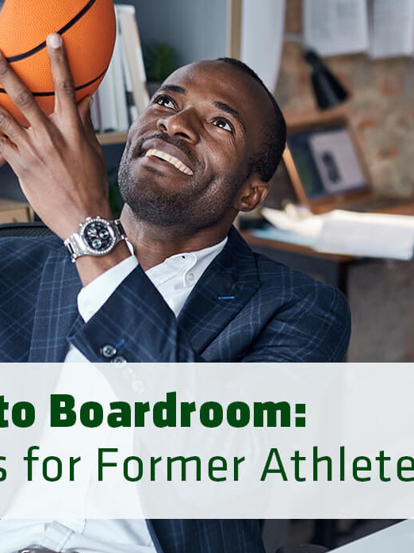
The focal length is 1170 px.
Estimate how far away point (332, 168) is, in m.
3.562
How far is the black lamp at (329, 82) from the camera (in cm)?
345.5
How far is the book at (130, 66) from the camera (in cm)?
257.4
